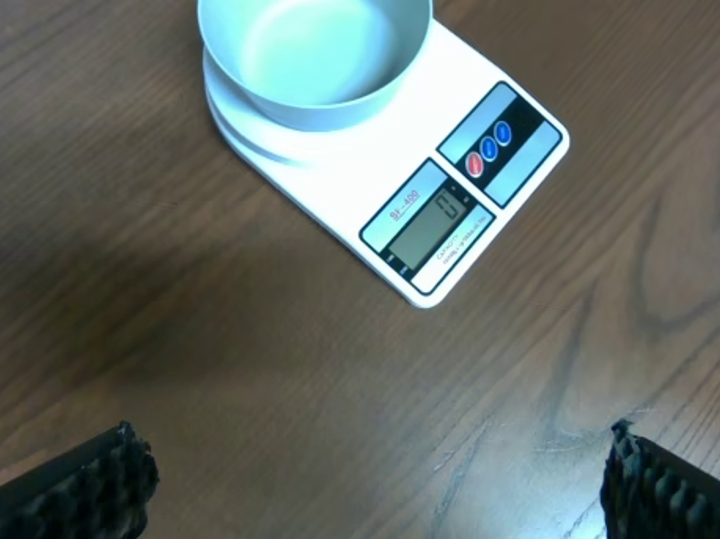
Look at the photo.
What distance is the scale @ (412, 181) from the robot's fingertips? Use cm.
The gap is 23.4 centimeters.
